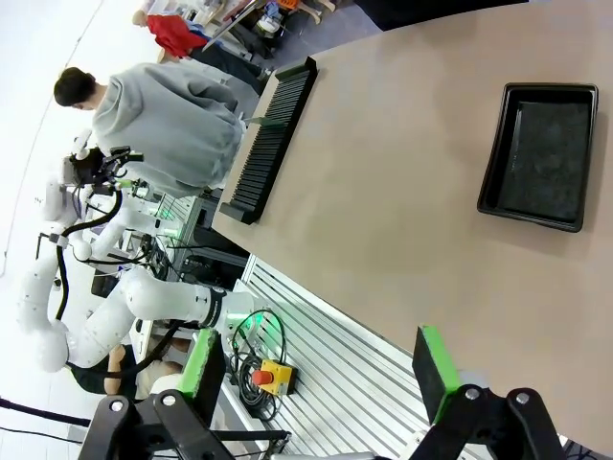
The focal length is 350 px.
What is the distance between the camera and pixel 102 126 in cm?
123.8

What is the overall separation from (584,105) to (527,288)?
241mm

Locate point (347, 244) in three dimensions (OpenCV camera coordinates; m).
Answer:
(0.069, 0.015, 0.599)

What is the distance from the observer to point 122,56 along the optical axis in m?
3.640

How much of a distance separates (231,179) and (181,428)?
1058 mm

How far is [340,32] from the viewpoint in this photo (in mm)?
2658

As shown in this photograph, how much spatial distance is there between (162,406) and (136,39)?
499.5 centimetres

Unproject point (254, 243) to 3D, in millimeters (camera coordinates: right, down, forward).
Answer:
(-135, 19, 860)

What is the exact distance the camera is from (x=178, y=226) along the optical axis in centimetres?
200.0

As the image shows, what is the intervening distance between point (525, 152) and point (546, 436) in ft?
1.300

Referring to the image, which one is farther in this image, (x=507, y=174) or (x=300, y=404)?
(x=300, y=404)

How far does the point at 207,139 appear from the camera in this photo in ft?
5.006

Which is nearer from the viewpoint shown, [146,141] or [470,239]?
[470,239]

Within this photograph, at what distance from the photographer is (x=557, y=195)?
0.319 metres

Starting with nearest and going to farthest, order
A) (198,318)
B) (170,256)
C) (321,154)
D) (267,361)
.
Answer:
1. (321,154)
2. (267,361)
3. (198,318)
4. (170,256)

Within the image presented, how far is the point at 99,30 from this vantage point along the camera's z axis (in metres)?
3.354

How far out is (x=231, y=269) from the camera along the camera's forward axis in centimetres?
274.4

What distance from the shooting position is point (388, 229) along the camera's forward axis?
53.1 centimetres

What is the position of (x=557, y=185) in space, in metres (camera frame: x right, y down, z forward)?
(0.290, -0.059, 0.321)

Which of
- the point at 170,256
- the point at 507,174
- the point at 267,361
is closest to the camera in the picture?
the point at 507,174

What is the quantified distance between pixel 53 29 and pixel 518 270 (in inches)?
206.86

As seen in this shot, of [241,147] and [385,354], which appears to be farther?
[241,147]

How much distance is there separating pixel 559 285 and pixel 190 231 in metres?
1.911
